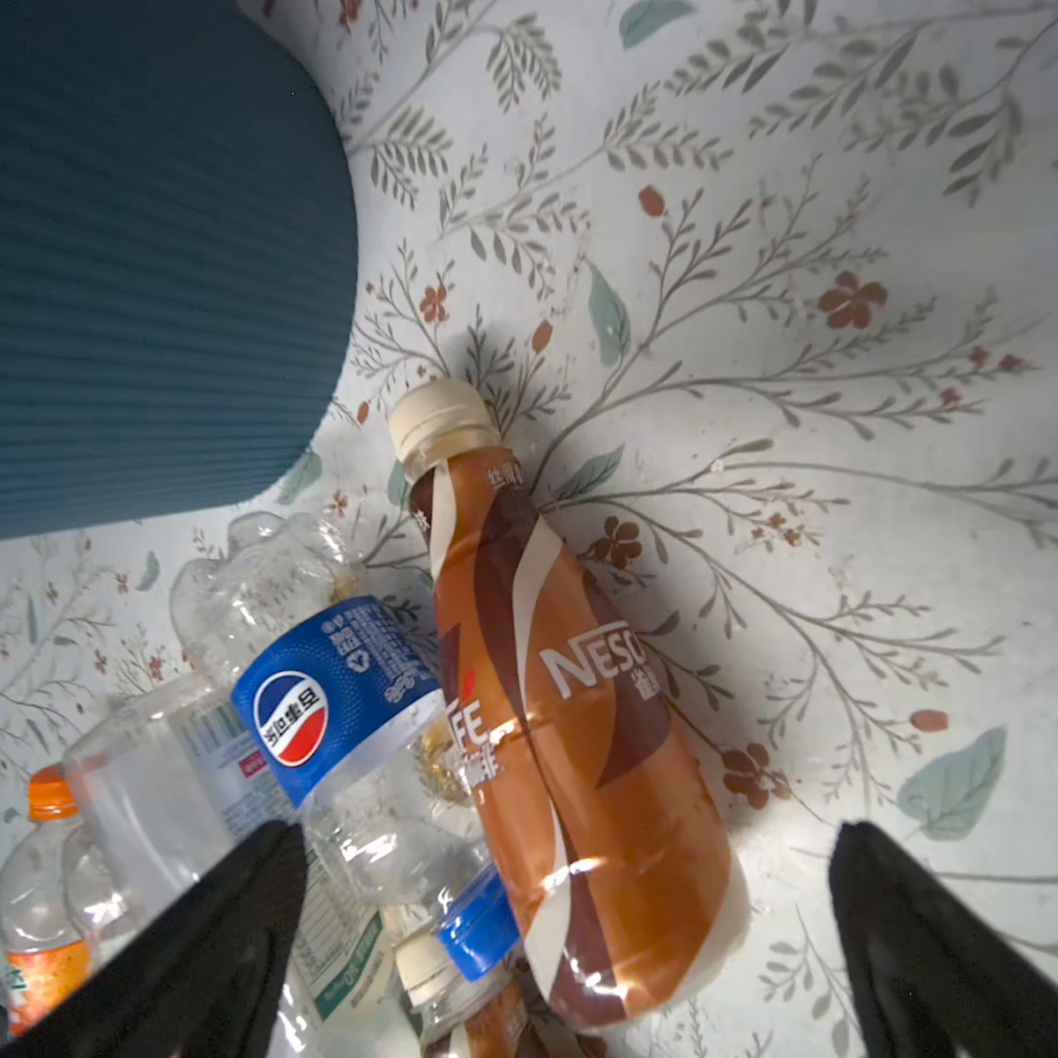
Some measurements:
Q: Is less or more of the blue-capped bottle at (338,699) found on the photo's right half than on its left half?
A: less
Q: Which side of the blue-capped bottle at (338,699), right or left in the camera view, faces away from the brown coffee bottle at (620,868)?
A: left
